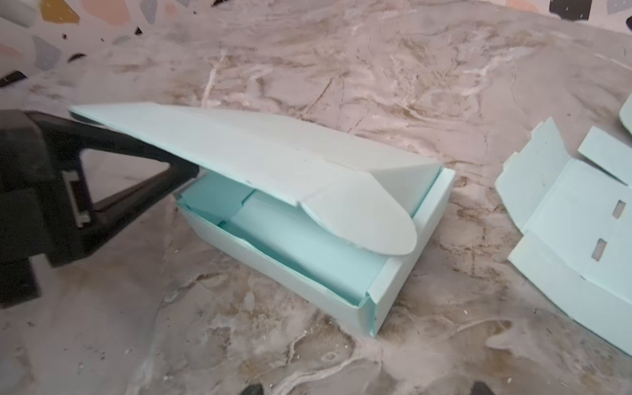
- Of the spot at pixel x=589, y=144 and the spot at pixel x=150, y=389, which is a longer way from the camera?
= spot at pixel x=589, y=144
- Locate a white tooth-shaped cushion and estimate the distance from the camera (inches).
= white tooth-shaped cushion not visible
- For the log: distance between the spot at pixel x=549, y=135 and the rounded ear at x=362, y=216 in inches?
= 8.4
